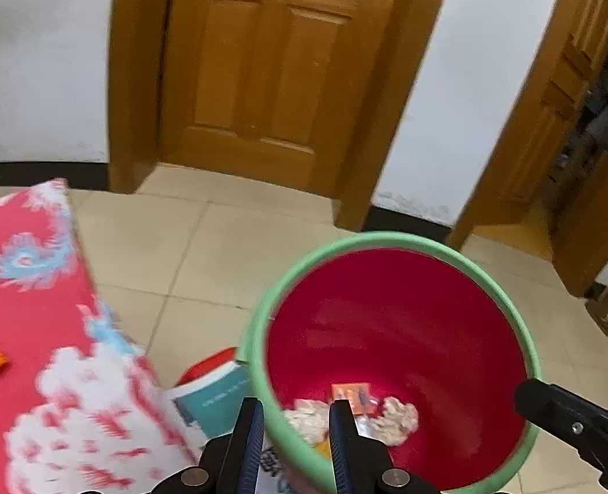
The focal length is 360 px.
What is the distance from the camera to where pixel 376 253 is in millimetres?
337

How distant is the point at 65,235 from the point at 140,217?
1011 mm

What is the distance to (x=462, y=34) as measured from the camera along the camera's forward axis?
0.886 meters

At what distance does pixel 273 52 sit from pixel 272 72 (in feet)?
0.277

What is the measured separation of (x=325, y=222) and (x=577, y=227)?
1448mm

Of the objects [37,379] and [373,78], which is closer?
[37,379]

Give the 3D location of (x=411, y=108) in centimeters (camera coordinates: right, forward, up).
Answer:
(34.0, 106.2, 46.1)

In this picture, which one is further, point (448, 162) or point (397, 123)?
point (448, 162)

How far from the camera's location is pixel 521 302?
4.304 ft

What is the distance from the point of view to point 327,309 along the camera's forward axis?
356 mm

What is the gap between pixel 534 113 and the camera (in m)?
1.009

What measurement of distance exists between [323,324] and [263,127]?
1161 mm

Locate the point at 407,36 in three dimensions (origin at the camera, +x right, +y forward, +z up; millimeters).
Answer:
(304, 915, 654)

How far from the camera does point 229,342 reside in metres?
0.858

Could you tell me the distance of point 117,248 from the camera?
40.63 inches

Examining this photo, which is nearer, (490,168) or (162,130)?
(490,168)

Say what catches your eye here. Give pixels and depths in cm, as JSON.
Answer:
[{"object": "red floral tablecloth", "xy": [76, 424], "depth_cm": 13.8}]

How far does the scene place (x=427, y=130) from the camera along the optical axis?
3.620ft
